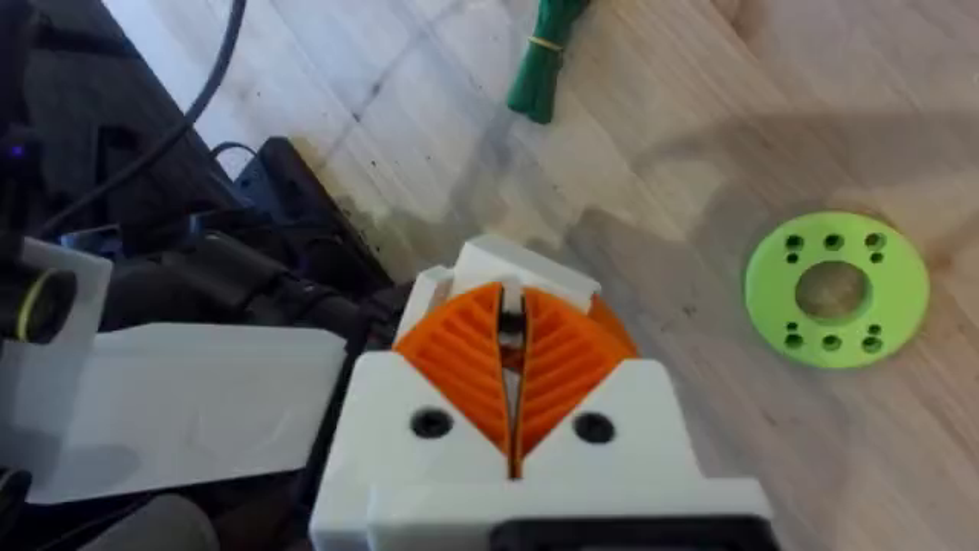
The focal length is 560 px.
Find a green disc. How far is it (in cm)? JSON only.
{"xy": [834, 343], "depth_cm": 32.0}
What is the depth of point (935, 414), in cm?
32.0
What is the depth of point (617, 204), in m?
0.36
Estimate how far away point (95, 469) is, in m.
0.17
